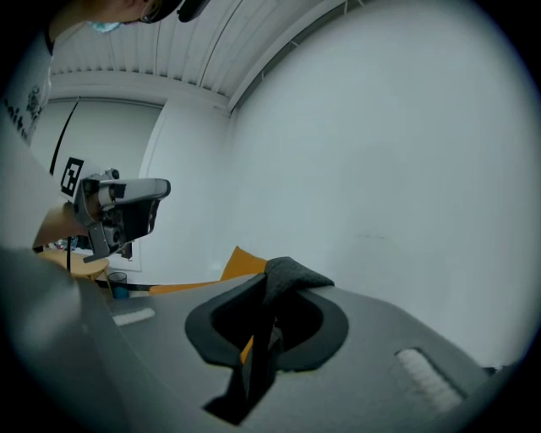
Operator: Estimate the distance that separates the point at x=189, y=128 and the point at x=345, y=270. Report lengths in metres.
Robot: 2.090
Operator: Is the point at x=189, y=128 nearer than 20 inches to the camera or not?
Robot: No.
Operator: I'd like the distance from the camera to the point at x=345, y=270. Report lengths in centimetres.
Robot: 37.8
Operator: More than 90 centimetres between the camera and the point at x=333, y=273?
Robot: No.
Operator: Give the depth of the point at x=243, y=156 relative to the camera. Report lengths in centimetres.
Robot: 113.2
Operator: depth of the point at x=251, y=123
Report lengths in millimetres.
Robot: 1095
